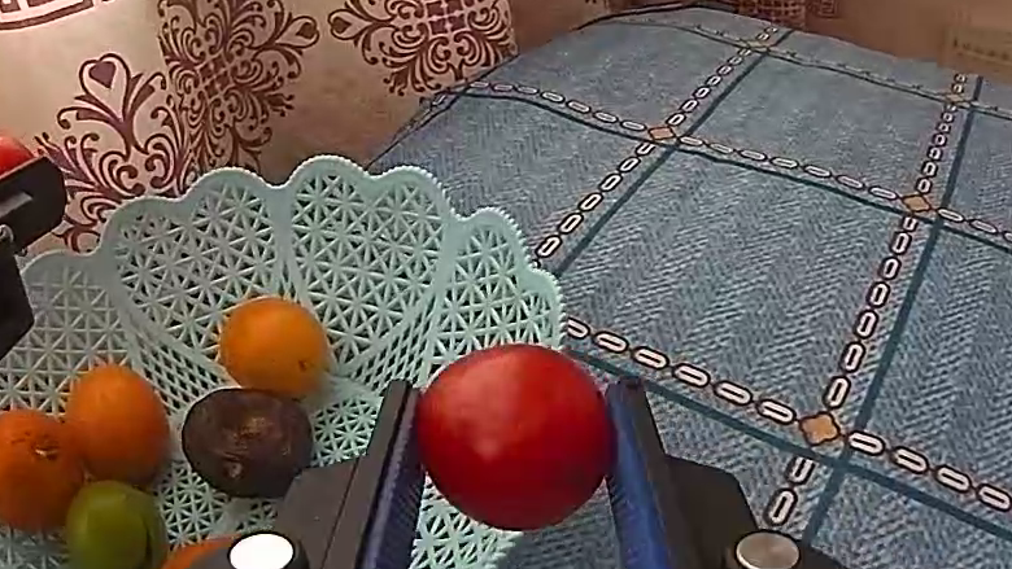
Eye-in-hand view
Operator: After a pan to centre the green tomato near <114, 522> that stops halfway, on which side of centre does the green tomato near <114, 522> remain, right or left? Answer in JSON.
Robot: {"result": "left"}
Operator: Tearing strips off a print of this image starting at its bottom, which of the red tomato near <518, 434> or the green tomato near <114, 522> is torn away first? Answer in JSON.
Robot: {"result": "the green tomato"}
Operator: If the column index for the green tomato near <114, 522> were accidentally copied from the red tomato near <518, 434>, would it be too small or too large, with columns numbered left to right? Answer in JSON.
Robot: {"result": "too large"}
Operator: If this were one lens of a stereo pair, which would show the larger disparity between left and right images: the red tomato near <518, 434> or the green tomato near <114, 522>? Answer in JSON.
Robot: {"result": "the red tomato"}
